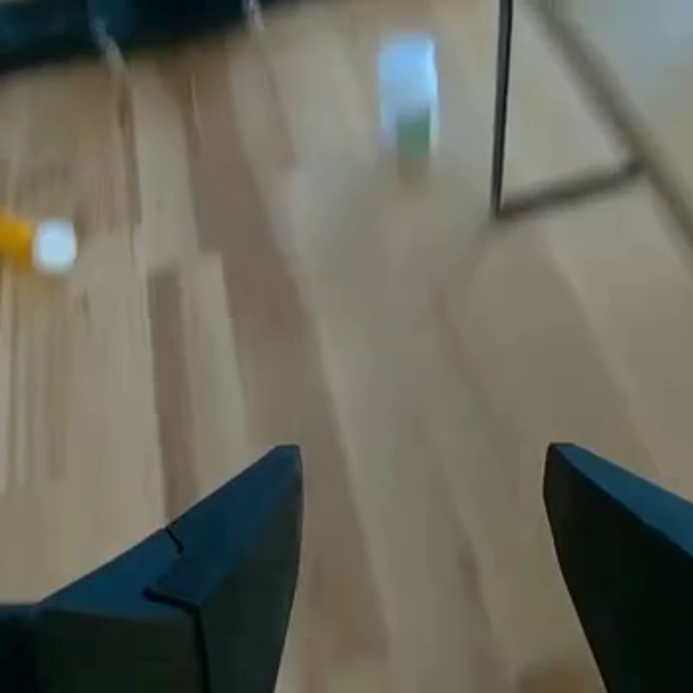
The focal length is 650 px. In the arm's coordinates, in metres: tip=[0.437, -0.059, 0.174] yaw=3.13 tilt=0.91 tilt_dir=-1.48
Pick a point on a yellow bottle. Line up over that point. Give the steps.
Yellow bottle: at (34, 241)
Spot straight below the gripper: (459, 632)
Offset right in the picture ~ -0.227 m
Offset up in the picture ~ 0.205 m
Picture right, in the arm's axes = (cos(yaw), sin(yaw)) = (cos(3.13), sin(3.13)) = (-1.000, 0.012)
Picture up, in the arm's axes = (-sin(yaw), cos(yaw)) = (-0.012, -1.000)
Move = offset right * picture right + offset up * picture up = -0.227 * (-1.000, 0.012) + 0.205 * (-0.012, -1.000) = (0.225, -0.208) m
Target = tip + move = (0.437, -0.059) + (0.225, -0.208) = (0.662, -0.267) m
Length of the move = sqrt(0.225**2 + (-0.208)**2) = 0.306 m
Lined up to begin with (within 0.02 m)? 0.306 >= 0.02, so no
